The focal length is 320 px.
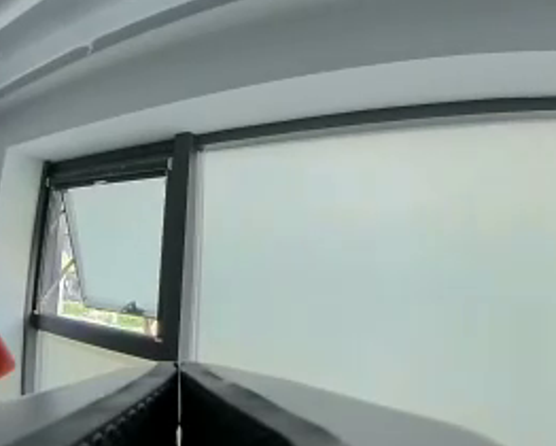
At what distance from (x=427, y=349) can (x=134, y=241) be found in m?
1.278

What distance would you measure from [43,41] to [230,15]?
2.121 ft

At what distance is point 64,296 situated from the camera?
1.491 m

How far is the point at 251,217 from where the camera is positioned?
1218mm

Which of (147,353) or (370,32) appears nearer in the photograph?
(370,32)

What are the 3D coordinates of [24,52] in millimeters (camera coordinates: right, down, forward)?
(-862, -618, 806)

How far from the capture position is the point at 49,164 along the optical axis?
1.436 metres

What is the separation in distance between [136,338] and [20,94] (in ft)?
4.207

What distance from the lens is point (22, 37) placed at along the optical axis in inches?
31.13

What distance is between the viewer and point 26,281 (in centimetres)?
130.0

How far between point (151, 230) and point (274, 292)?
2.120 feet

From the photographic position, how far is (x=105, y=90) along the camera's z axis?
41.96 inches

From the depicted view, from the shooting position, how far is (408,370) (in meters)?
1.037

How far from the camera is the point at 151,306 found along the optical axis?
1459mm

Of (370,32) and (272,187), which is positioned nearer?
(370,32)

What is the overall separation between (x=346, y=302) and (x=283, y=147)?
600 mm

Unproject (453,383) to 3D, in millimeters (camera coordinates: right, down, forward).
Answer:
(587, 509, 1001)

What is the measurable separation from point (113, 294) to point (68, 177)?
670mm

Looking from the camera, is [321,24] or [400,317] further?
[400,317]

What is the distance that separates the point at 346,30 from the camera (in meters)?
0.875

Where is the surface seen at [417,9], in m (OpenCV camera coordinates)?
(0.434, -0.591, 0.836)
